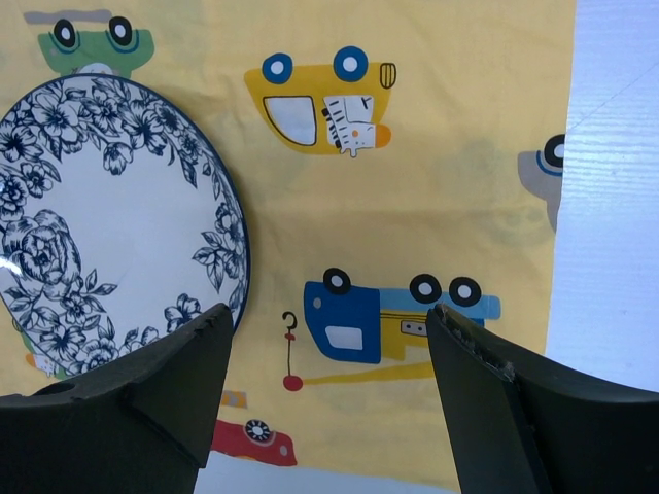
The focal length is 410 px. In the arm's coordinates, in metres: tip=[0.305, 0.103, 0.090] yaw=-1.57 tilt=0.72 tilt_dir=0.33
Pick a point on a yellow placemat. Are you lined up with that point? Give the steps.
Yellow placemat: pixel (381, 131)
Where the gripper would land if it went straight down: (375, 261)
Error right in the picture ~ 0.002 m
Error up in the picture ~ 0.076 m
Picture right, in the arm's axes = (cos(yaw), sin(yaw)) = (cos(-1.57), sin(-1.57)) = (0.001, -1.000)
Picture up, in the arm's axes = (-sin(yaw), cos(yaw)) = (1.000, 0.001)
Move = error right * picture right + error up * picture up = 0.002 * (0.001, -1.000) + 0.076 * (1.000, 0.001) = (0.076, -0.002) m
Goal = tip + move = (0.305, 0.103) + (0.076, -0.002) = (0.381, 0.101) m
Length of the move = sqrt(0.076**2 + (-0.002)**2) = 0.076 m
Lined up (within 0.02 m)? 0.076 >= 0.02, so no
